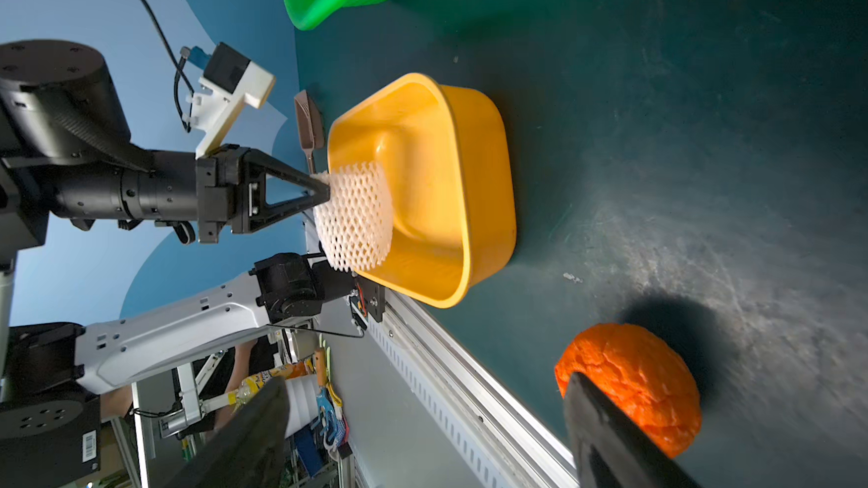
After a quarter turn to the left, which edge would the orange at <624, 358> be closer to, the top or bottom?
top
To move the orange at <624, 358> away from the middle of the image, do I slide it right or left?
right
